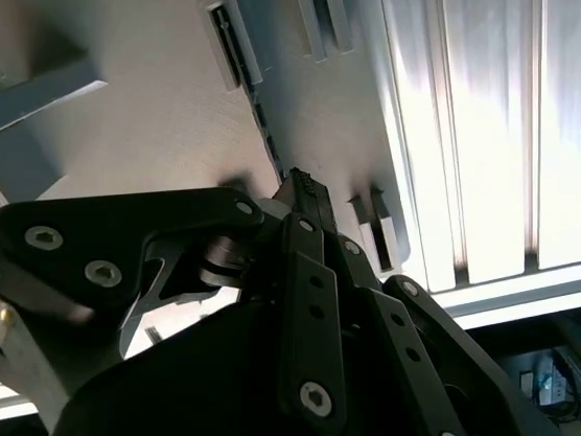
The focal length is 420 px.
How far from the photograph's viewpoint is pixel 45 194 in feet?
0.69

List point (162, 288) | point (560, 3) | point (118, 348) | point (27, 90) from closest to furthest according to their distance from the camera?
point (118, 348)
point (162, 288)
point (27, 90)
point (560, 3)

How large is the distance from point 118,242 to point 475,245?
0.681ft

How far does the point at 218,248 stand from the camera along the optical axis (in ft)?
0.36

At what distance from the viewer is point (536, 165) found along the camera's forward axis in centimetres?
21.3

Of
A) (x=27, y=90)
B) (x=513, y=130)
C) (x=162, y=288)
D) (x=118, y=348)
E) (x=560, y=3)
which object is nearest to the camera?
(x=118, y=348)

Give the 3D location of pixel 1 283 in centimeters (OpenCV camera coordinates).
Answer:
(-5.2, 1.2, 7.2)

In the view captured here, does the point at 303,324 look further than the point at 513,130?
No

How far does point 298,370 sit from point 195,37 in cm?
15.3

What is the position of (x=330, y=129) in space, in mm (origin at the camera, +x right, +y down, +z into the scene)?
(19, -42, 197)

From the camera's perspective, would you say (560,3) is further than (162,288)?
Yes

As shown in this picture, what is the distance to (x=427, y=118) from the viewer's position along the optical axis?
200 mm

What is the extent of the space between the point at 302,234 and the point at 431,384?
5.3 centimetres

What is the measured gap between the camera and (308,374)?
2.72 inches

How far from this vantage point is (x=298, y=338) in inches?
3.00

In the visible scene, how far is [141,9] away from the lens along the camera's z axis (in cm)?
17.0

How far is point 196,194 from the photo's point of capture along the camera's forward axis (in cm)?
11.2

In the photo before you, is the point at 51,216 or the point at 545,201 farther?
the point at 545,201

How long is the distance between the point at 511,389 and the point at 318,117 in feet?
0.45

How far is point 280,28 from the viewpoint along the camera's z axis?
0.572 ft

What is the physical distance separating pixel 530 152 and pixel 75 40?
8.61 inches

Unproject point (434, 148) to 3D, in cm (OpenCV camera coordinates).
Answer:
(7.1, -3.4, 20.7)
